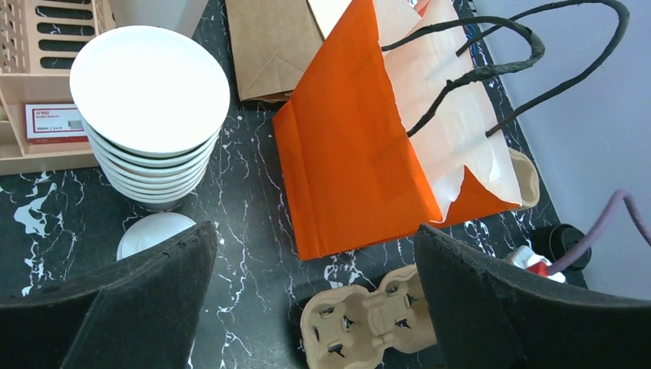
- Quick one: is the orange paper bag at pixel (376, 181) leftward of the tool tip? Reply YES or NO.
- NO.
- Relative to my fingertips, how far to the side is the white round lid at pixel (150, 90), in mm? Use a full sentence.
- The left/right displacement of the white round lid at pixel (150, 90) relative to the tool tip is 101 millimetres left.
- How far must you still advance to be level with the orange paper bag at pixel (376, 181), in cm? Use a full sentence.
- To be level with the orange paper bag at pixel (376, 181), the gripper must still advance 9.5 centimetres.
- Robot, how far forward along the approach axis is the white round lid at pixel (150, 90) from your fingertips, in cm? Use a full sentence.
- The forward distance from the fingertips along the gripper's pointing direction to the white round lid at pixel (150, 90) is 9.2 centimetres.
